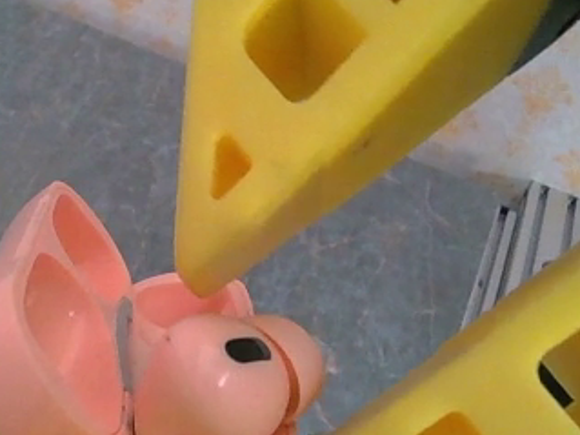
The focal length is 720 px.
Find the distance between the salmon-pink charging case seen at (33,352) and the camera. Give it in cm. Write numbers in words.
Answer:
seven centimetres
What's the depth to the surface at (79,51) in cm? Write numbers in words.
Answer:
eighty centimetres
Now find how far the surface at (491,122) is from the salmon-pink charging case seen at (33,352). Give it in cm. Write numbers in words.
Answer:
seventy-eight centimetres
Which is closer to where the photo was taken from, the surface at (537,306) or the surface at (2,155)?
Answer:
the surface at (537,306)
